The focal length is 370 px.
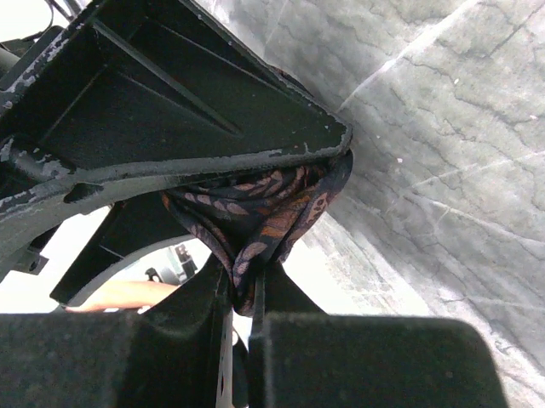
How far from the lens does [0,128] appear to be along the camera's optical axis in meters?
0.083

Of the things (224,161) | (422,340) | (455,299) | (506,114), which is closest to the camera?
(422,340)

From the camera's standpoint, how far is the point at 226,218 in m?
0.117

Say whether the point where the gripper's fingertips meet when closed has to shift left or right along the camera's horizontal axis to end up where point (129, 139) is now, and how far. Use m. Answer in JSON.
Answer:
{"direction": "left", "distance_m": 0.030}

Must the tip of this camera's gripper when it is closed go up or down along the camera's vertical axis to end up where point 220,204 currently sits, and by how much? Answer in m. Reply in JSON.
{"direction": "up", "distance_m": 0.018}

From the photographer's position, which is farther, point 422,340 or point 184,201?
point 184,201

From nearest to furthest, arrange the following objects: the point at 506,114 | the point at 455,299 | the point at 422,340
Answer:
the point at 422,340
the point at 506,114
the point at 455,299

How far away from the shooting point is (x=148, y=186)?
0.333ft

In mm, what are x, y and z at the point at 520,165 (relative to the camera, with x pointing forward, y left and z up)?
(83, -55, 9)

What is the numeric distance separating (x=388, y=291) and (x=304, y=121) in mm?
89

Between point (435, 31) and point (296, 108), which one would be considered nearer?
point (435, 31)

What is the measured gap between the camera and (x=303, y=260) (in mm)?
232

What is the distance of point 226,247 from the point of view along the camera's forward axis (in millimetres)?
115

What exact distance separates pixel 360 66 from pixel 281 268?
6.4cm

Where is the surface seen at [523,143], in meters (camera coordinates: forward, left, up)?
(0.080, -0.054, 0.013)

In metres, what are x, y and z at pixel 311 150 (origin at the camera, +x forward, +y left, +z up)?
(0.110, -0.011, 0.016)

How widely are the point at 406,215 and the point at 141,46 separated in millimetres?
100

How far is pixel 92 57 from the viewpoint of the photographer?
99 millimetres

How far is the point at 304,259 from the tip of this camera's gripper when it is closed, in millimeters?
88

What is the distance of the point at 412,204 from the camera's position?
0.394 ft

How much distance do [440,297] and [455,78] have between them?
0.079 meters

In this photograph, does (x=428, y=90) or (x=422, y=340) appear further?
(x=428, y=90)

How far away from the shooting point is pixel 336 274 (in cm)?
20.0

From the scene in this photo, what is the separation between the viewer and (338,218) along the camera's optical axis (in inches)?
6.61

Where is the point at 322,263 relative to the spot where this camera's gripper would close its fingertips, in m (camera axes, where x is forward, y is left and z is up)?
(0.061, -0.038, -0.016)

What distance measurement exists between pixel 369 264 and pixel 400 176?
2.26 inches

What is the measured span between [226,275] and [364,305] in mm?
109
